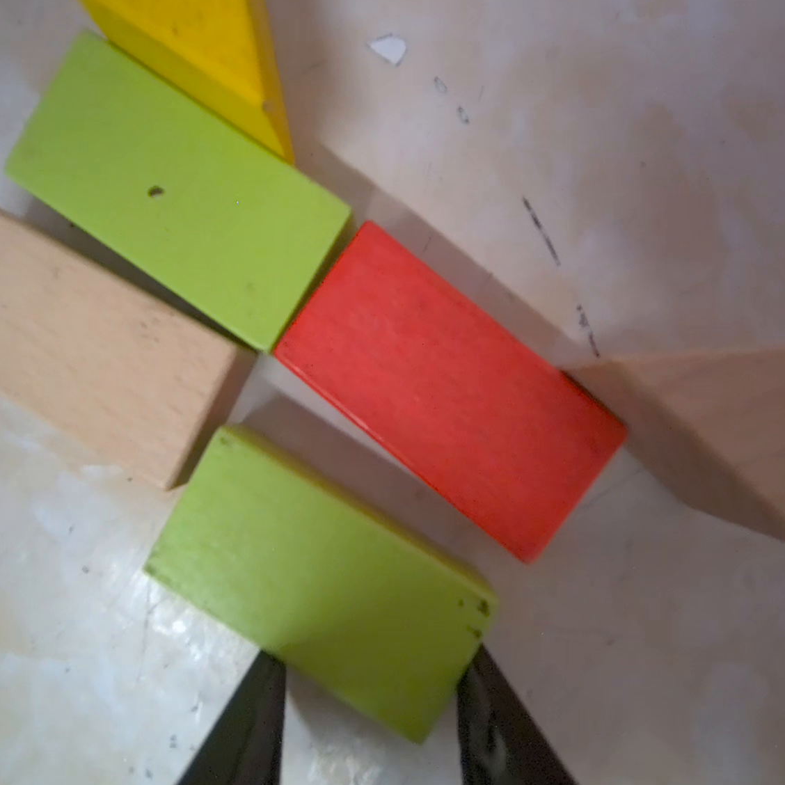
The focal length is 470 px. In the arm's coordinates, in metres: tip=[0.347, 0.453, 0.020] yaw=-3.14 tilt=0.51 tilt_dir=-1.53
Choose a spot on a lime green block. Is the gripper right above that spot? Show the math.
Lime green block: at (322, 582)
Where the gripper would land: (360, 675)
Gap right in the image ≈ -0.007 m
Gap up in the image ≈ 0.020 m
Image right, in the arm's axes = (cos(yaw), sin(yaw)) = (cos(-3.14), sin(-3.14)) = (-1.000, -0.002)
Image up, in the arm's axes = (-sin(yaw), cos(yaw)) = (0.002, -1.000)
Move = gap right * image right + gap up * image up = -0.007 * (-1.000, -0.002) + 0.020 * (0.002, -1.000) = (0.007, -0.020) m
Goal = tip + move = (0.347, 0.453) + (0.007, -0.020) = (0.354, 0.433) m
Distance to move = sqrt(0.007^2 + (-0.020)^2) = 0.021 m
Lined up (within 0.02 m)? 0.021 >= 0.02, so no
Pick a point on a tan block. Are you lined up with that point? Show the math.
Tan block: at (78, 335)
Where the gripper would land: (360, 675)
Gap right in the image ≈ -0.055 m
Gap up in the image ≈ 0.062 m
Image right, in the arm's axes = (cos(yaw), sin(yaw)) = (cos(-3.14), sin(-3.14)) = (-1.000, -0.002)
Image up, in the arm's axes = (-sin(yaw), cos(yaw)) = (0.002, -1.000)
Move = gap right * image right + gap up * image up = -0.055 * (-1.000, -0.002) + 0.062 * (0.002, -1.000) = (0.055, -0.062) m
Goal = tip + move = (0.347, 0.453) + (0.055, -0.062) = (0.402, 0.391) m
Distance to move = sqrt(0.055^2 + (-0.062)^2) = 0.083 m
Lined up (within 0.02 m)? 0.083 >= 0.02, so no
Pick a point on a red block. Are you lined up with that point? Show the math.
Red block: at (447, 387)
Where the gripper would land: (360, 675)
Gap right in the image ≈ 0.015 m
Gap up in the image ≈ 0.053 m
Image right, in the arm's axes = (cos(yaw), sin(yaw)) = (cos(-3.14), sin(-3.14)) = (-1.000, -0.002)
Image up, in the arm's axes = (-sin(yaw), cos(yaw)) = (0.002, -1.000)
Move = gap right * image right + gap up * image up = 0.015 * (-1.000, -0.002) + 0.053 * (0.002, -1.000) = (-0.015, -0.053) m
Goal = tip + move = (0.347, 0.453) + (-0.015, -0.053) = (0.332, 0.400) m
Distance to move = sqrt((-0.015)^2 + (-0.053)^2) = 0.055 m
Lined up (within 0.02 m)? 0.055 >= 0.02, so no
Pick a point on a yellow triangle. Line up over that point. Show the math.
Yellow triangle: at (207, 46)
Where the gripper would land: (360, 675)
Gap right in the image ≈ -0.025 m
Gap up in the image ≈ 0.102 m
Image right, in the arm's axes = (cos(yaw), sin(yaw)) = (cos(-3.14), sin(-3.14)) = (-1.000, -0.002)
Image up, in the arm's axes = (-sin(yaw), cos(yaw)) = (0.002, -1.000)
Move = gap right * image right + gap up * image up = -0.025 * (-1.000, -0.002) + 0.102 * (0.002, -1.000) = (0.025, -0.102) m
Goal = tip + move = (0.347, 0.453) + (0.025, -0.102) = (0.372, 0.351) m
Distance to move = sqrt(0.025^2 + (-0.102)^2) = 0.105 m
Already lined up (within 0.02 m)? 0.105 >= 0.02, so no
